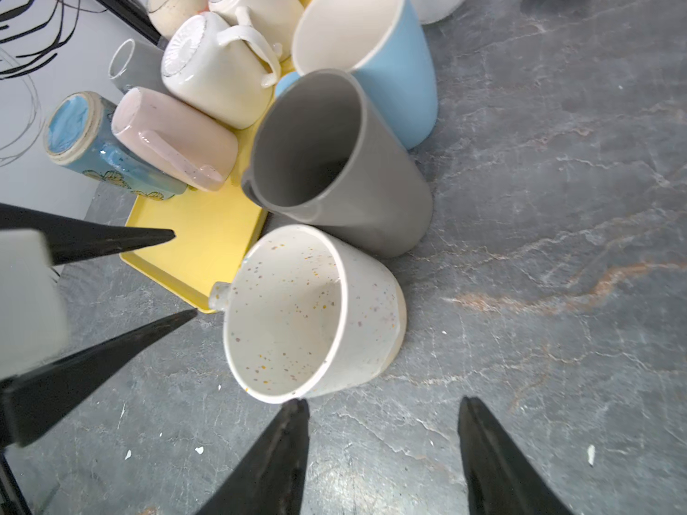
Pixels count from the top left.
**If a sheet slid horizontally across the camera's lens and covered the blue mug located at [357, 33] before the white mug located at [215, 75], which side did it come in from, left or right?**
right

**Flicking between left and right images of a stereo camera here, which would appear to jump less: the blue mug located at [357, 33] or the white mug located at [215, 75]?**
the white mug

**Assuming identical actual sizes, which would cover more pixels: the white mug located at [215, 75] or the grey mug located at [348, 177]?**
the grey mug

**Imagine looking back at the camera from the far side of the scene. Would the blue mug located at [357, 33] be on your left or right compared to the white mug located at [215, 75]?**
left

